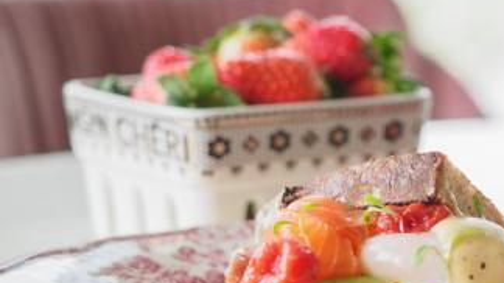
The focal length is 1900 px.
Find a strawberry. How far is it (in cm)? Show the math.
Position in the image: (271, 76)
Edge pixels: (218, 72), (321, 83)
Apparent span = sqrt((321 - 218)^2 + (83 - 72)^2) = 104 px
Physical span ≈ 4.1 cm
Distance from the camera = focal length * physical span / apparent span = 1900 * 4.1 / 104 = 74.9 cm
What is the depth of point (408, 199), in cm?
57.2
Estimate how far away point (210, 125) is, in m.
0.729
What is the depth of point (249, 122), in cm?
73.8
